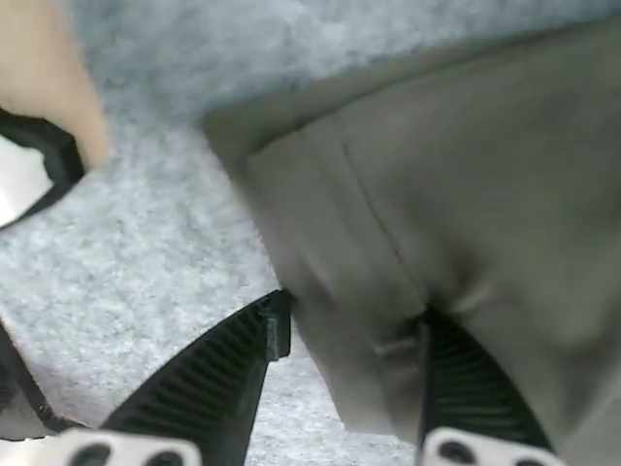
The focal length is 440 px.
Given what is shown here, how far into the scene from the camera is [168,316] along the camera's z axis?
0.129m

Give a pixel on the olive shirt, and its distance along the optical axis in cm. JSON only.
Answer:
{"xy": [466, 194], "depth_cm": 9.0}

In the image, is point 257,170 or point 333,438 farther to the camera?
point 333,438

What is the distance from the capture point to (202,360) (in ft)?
0.316

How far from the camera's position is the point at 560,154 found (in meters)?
0.082

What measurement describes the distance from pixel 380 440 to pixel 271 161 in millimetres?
115

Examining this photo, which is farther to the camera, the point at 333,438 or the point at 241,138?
the point at 333,438

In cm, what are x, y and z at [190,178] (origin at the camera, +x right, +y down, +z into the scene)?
(-2.9, -1.2, 9.7)

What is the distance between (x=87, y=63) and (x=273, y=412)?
0.122 m

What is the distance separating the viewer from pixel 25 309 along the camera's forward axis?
134mm

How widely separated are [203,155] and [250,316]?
0.042m

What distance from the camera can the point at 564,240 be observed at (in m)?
0.093

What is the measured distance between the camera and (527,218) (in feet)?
0.299

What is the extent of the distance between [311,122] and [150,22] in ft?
0.108

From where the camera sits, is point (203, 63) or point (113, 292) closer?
point (203, 63)

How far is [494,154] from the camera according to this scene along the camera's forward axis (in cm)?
8.4

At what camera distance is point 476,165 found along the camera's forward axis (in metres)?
0.086

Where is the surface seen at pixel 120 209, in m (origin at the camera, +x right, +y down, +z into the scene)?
(-0.048, -0.006, 0.105)
